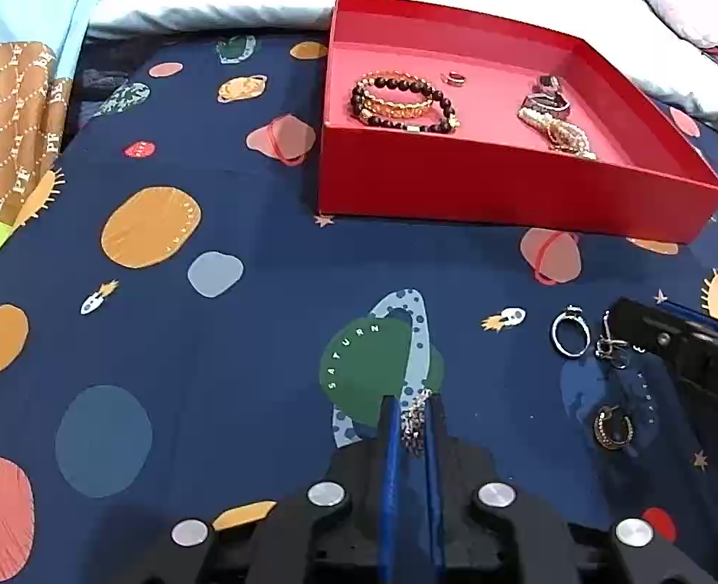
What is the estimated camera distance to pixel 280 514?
7.6 centimetres

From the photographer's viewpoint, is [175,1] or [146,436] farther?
[175,1]

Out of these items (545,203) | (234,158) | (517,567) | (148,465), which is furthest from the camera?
(234,158)

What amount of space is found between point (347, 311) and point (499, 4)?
44.5 cm

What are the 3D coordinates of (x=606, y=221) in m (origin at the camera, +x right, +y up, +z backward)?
(0.137, 0.040, -0.219)

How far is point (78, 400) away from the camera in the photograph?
142 millimetres

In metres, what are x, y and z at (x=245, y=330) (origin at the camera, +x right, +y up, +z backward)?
(-0.045, -0.015, -0.170)

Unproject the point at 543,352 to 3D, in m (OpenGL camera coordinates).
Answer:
(0.078, -0.026, -0.178)

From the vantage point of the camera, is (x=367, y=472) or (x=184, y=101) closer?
(x=367, y=472)

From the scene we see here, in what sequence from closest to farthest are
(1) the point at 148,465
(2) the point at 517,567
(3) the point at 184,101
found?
(2) the point at 517,567, (1) the point at 148,465, (3) the point at 184,101

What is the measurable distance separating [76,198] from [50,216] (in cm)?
1.8

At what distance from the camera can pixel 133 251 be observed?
0.189m

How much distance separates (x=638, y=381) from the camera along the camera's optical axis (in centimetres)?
17.2

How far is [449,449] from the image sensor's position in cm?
9.5

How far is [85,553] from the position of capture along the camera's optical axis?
0.108 meters

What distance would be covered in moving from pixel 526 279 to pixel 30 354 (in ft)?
0.749

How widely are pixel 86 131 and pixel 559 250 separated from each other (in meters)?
0.309

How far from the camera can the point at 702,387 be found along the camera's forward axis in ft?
0.325

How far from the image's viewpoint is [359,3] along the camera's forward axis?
32.6 cm

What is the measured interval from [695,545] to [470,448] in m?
0.134

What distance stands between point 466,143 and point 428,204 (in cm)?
3.9

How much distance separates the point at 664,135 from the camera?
25.2cm

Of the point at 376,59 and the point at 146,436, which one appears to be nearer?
the point at 146,436
